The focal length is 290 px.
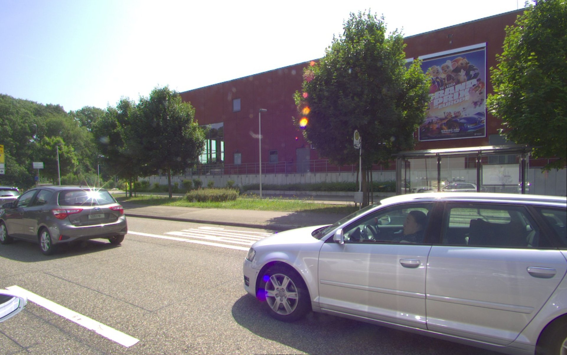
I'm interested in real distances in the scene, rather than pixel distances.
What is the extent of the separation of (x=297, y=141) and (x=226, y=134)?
9.42 metres

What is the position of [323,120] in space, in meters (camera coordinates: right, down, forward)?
(1.66, -2.50, 12.16)

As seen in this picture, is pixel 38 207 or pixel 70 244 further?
pixel 70 244

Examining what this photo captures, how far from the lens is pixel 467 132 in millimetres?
21128

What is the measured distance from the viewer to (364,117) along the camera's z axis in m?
11.8

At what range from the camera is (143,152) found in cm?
2010

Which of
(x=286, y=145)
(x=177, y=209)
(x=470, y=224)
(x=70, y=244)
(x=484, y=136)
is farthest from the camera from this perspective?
(x=286, y=145)

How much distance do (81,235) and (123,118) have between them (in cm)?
2096

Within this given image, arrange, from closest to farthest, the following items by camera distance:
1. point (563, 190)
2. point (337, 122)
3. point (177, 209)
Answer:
point (337, 122) → point (177, 209) → point (563, 190)

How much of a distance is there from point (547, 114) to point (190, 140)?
19277 mm

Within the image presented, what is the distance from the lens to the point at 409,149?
12166 millimetres

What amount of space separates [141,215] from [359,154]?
35.5ft

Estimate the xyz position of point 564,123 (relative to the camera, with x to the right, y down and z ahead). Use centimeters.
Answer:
(832, -169, 859)

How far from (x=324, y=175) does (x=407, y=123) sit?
44.5ft

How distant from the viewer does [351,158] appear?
1259cm

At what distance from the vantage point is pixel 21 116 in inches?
2684

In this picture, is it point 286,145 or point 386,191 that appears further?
point 286,145

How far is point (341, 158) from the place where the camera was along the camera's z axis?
14281 mm

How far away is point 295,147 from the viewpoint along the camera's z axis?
28.6 metres

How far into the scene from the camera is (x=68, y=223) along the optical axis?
6252 millimetres

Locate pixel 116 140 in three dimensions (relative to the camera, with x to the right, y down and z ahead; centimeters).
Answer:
(-1374, -333, 2385)

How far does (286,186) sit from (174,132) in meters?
10.4

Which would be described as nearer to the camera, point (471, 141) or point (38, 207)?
point (38, 207)
